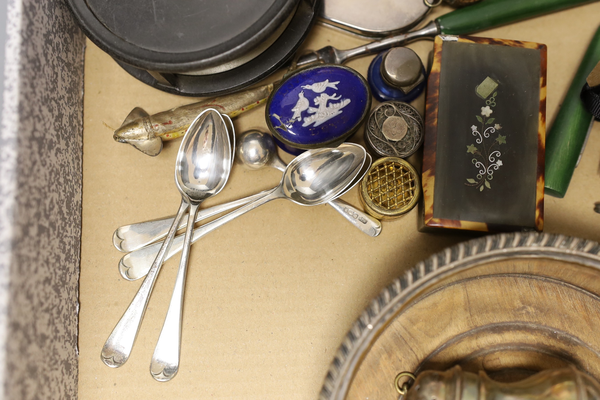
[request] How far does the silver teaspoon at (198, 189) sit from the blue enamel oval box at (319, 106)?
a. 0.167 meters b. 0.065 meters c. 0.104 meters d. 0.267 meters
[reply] b. 0.065 meters
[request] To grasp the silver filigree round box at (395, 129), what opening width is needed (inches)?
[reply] 1.0 inches.
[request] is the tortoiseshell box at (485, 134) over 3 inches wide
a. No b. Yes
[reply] a. No
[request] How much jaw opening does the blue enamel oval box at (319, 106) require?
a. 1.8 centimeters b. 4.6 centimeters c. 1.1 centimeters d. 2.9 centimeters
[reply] b. 4.6 centimeters
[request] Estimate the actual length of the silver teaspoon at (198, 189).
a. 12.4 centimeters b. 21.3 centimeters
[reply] a. 12.4 centimeters
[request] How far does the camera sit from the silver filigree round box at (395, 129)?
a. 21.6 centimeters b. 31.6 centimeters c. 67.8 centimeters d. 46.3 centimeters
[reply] a. 21.6 centimeters
